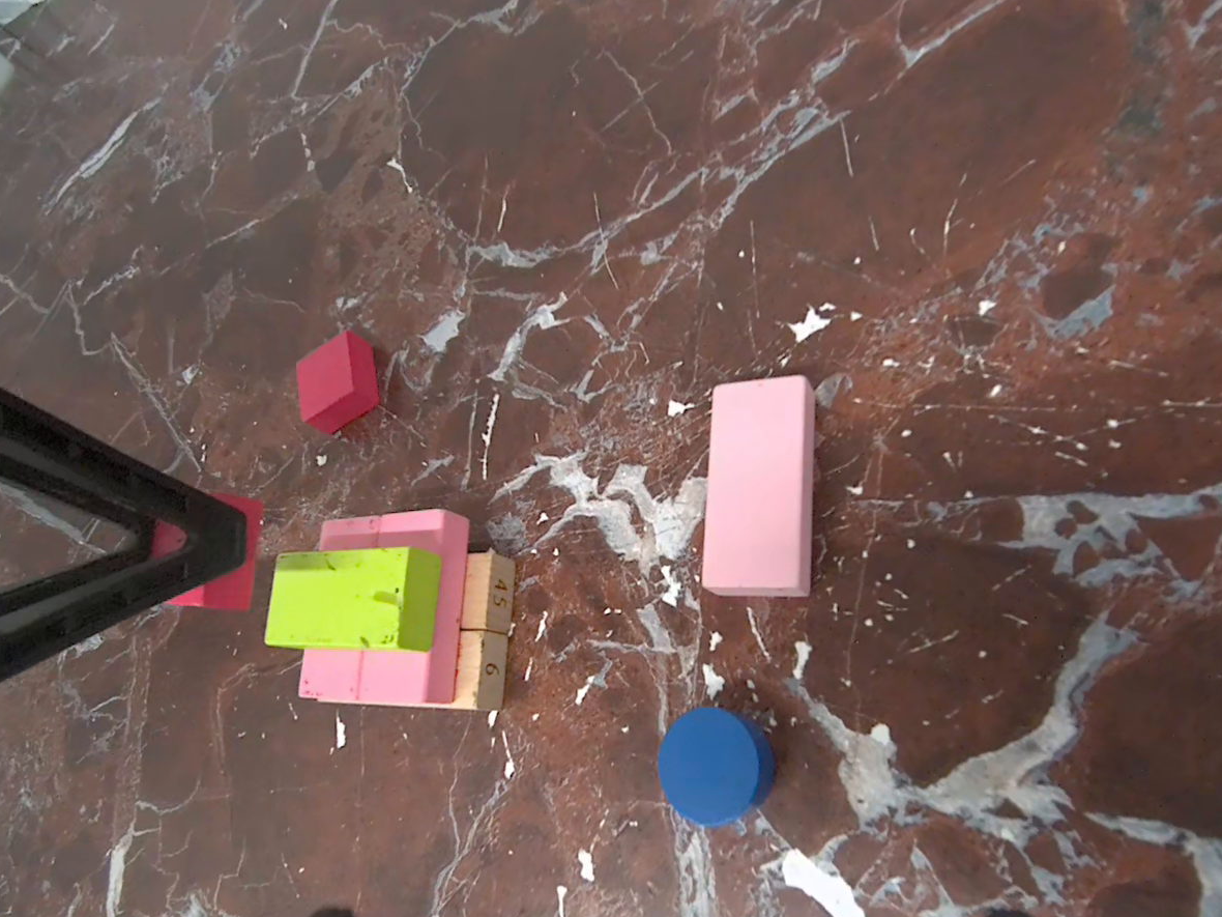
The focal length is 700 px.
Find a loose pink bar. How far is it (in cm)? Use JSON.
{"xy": [759, 484], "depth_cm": 20.7}
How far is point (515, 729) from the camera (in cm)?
24.1
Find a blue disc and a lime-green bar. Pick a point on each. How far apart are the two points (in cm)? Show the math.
Blue disc: at (715, 767), depth ≈ 19.4 cm
Lime-green bar: at (352, 596), depth ≈ 22.4 cm
Difference in the image plane ≈ 12.1 cm
Depth difference = 22.4 − 19.4 = 3.0 cm
Distance = √(difference in the image plane² + depth difference²) = √(12.1² + 3.0²) = 12.5 cm
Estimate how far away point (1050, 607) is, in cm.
18.1
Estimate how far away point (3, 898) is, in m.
0.344
